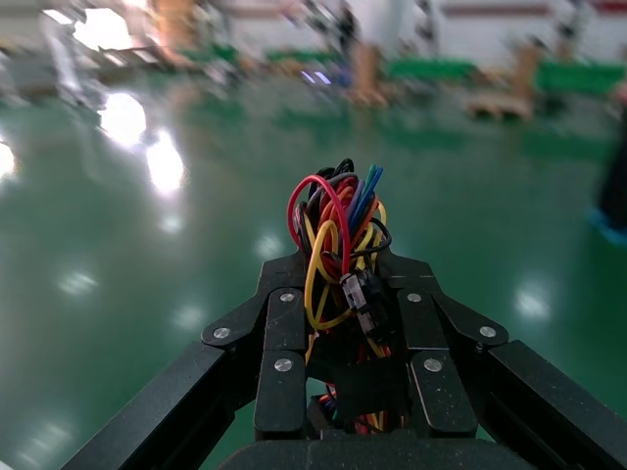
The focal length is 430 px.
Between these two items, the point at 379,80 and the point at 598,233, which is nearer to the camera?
the point at 598,233

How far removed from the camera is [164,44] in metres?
5.759

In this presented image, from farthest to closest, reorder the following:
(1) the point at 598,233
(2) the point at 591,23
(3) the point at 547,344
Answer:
(2) the point at 591,23
(1) the point at 598,233
(3) the point at 547,344

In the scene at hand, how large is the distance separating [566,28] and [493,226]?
3.602 metres

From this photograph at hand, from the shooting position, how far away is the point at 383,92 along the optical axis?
4.949 meters

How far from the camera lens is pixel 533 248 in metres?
2.198

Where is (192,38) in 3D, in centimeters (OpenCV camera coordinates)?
(-162.4, -263.6, 573.0)

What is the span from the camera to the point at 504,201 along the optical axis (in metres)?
2.660

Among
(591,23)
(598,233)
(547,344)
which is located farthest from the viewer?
(591,23)

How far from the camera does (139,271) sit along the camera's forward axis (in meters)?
2.019

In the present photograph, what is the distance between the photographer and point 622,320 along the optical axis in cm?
171.3

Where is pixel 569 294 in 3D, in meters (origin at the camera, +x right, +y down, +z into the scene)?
(1.127, 0.261, 1.868)

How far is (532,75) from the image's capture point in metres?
4.405

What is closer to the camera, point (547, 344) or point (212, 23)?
point (547, 344)

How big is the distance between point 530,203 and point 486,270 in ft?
2.883

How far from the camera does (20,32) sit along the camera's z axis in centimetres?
485.2

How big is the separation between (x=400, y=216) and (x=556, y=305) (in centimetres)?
96.2

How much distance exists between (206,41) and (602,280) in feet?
18.003

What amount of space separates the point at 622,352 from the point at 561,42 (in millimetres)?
4358

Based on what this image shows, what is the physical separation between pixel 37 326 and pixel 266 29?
4934 mm

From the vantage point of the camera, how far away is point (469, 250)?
219.2 cm

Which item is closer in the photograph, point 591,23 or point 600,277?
point 600,277

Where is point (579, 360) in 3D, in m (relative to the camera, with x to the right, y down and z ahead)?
(0.964, 0.457, 1.534)
